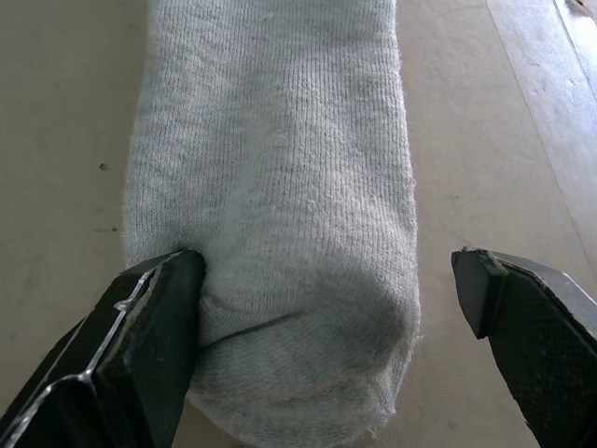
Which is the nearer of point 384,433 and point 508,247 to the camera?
point 384,433

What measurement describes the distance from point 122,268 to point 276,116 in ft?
0.181

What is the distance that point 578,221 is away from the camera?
123mm

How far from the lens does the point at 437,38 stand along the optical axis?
0.129 meters

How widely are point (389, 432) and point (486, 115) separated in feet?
0.352

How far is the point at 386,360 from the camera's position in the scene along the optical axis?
0.274 feet

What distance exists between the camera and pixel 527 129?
13.1 centimetres

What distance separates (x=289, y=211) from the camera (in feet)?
0.267

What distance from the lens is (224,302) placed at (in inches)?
3.41

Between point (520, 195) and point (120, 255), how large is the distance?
124 mm

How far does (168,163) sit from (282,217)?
1.40 inches

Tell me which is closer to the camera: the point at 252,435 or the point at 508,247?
the point at 252,435

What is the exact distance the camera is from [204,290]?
90mm

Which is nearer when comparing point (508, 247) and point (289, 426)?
point (289, 426)

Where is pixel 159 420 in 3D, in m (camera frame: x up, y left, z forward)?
(-0.036, 0.025, 0.065)

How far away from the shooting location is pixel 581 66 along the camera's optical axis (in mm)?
146

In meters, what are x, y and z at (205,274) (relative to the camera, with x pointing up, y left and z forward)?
(-0.013, 0.023, 0.092)

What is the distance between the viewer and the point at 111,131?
0.325ft

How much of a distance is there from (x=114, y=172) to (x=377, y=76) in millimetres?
78

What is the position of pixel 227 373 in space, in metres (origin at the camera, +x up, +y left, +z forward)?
(-0.034, 0.016, 0.081)
